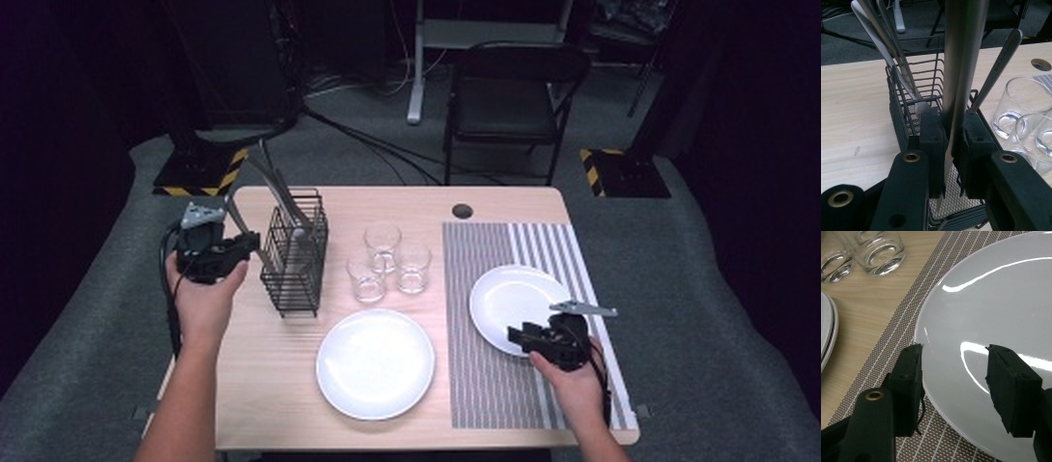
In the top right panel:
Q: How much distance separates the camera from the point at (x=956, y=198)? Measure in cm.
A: 27.9 cm.
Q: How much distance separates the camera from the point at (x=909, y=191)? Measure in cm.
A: 5.7 cm.
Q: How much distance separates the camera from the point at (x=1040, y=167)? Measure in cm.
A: 25.8 cm.
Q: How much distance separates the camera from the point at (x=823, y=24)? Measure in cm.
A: 164.5 cm.
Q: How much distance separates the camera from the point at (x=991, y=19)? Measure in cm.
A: 111.5 cm.
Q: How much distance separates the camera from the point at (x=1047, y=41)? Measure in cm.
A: 158.9 cm.
